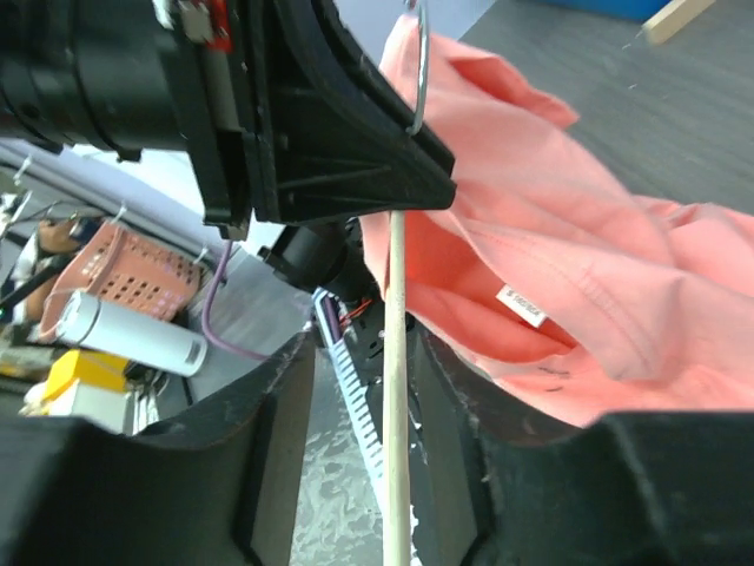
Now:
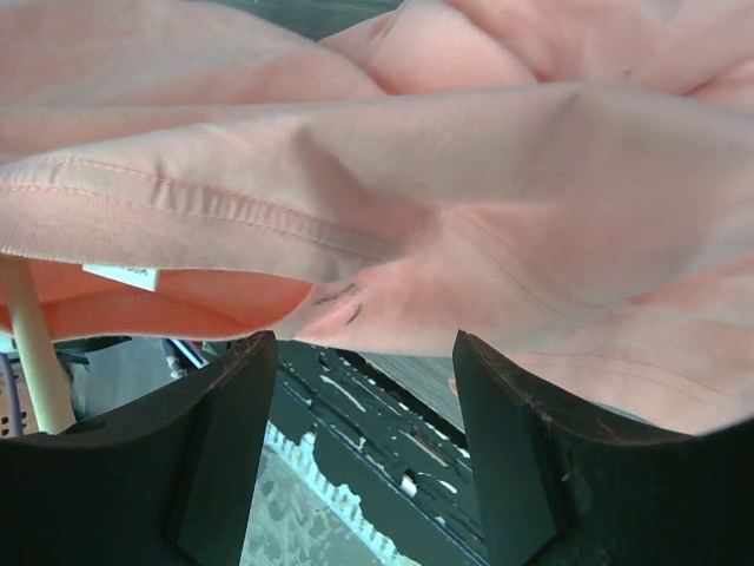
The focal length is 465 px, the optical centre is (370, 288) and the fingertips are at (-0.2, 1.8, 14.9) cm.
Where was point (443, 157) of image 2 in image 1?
[738, 335]
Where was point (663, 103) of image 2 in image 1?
out of view
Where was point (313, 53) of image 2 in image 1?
[642, 215]
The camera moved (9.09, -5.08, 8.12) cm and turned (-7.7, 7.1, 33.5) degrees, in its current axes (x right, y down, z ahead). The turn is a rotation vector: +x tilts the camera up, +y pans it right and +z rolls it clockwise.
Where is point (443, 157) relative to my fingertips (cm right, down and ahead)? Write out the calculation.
Same point in image 1: (738, 335)
Lens distortion: small
Without the rotation = (738, 335) rotated by (7.7, -7.1, -33.5) degrees = (613, 92)
Shift in x = 613 − 443 = 170 px
Pixels from centre = 613 − 370 = 243 px
Depth = (focal length × move right − pixels from centre × move ahead) ÷ shift = (465 × 9.09 − 243 × 8.12) ÷ 170 = (4226.85 − 1973.16) ÷ 170 = 2253.69 ÷ 170 = 13.3 cm
Right of the camera = (x − centre x) × depth ÷ focal length = (443 − 370) × 13.3 ÷ 465 = 2.1 cm
Down from the camera = (y − centre y) × depth ÷ focal length = (157 − 288) × 13.3 ÷ 465 = -3.7 cm
Offset = (right, down, depth) − fingertips = (2.1, -3.7, 13.3) − (-0.2, 1.8, 14.9) = (2.3, -5.5, -1.6) cm
Between the fingers? no
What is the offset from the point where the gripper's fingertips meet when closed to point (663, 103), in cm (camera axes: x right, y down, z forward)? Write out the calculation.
Same point in image 1: out of view, so can't triangulate
Depth ≈ 13.4 cm
Right of the camera ≈ 8.6 cm
Down from the camera ≈ -5.4 cm
Offset = (right, down, depth) − fingertips = (8.6, -5.4, 13.4) − (-0.2, 1.8, 14.9) = (8.8, -7.2, -1.5) cm
Between the fingers? no
